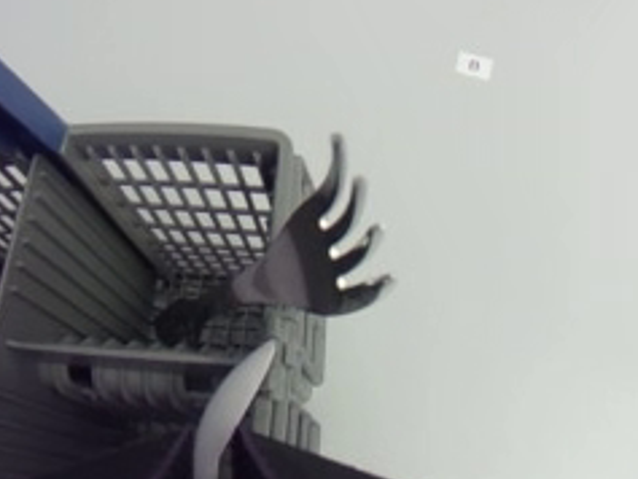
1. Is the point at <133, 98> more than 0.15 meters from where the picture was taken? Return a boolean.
True
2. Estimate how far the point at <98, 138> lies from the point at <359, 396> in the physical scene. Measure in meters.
roughly 0.14 meters
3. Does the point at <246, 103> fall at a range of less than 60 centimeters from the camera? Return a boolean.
True
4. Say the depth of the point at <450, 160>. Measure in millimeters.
Roughly 283 millimeters from the viewpoint.
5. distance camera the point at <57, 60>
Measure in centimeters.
Roughly 34 centimeters.
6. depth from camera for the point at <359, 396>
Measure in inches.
10 inches or so.
